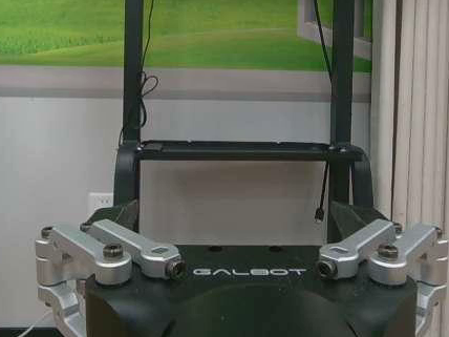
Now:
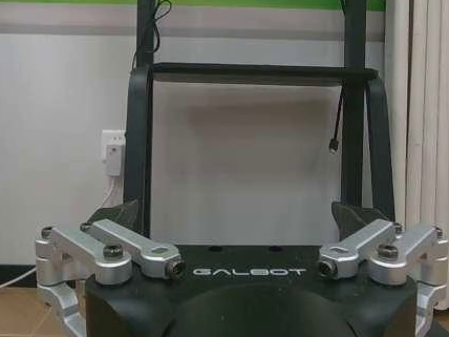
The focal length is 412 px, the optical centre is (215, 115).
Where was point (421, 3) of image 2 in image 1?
[406, 73]
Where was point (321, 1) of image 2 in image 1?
[307, 62]
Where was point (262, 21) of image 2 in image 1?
[249, 83]
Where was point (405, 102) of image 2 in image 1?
[390, 170]
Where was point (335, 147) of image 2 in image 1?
[320, 217]
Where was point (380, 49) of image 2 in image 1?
[366, 111]
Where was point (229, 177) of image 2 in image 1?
[216, 238]
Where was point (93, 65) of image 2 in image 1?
[80, 128]
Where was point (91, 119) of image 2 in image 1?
[78, 181]
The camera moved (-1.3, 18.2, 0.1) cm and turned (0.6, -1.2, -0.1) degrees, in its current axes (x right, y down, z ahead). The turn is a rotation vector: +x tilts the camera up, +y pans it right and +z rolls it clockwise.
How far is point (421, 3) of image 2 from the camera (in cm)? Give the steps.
In image 1: (406, 73)
Lens distortion: small
Without the rotation = (406, 73) rotated by (-0.6, 1.2, 0.1) degrees = (416, 77)
Shift in y = 77 − 3 = 74 px
Pixels from centre = 77 − 115 = -38 px
Depth = (focal length × move down − pixels from centre × move ahead) ÷ shift = (412 × 18.2 − (-38) × 0.1) ÷ 74 = (7498.4 − (-3.8)) ÷ 74 = 7502.2 ÷ 74 = 101.4 cm
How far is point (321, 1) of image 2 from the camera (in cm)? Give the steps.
In image 1: (307, 62)
Lens distortion: small
Without the rotation = (307, 62) rotated by (-0.6, 1.2, 0.1) degrees = (316, 66)
Shift in y = 66 − 1 = 65 px
Pixels from centre = 66 − 115 = -49 px
Depth = (focal length × move down − pixels from centre × move ahead) ÷ shift = (412 × 18.2 − (-49) × 0.1) ÷ 65 = (7498.4 − (-4.9)) ÷ 65 = 7503.3 ÷ 65 = 115.4 cm
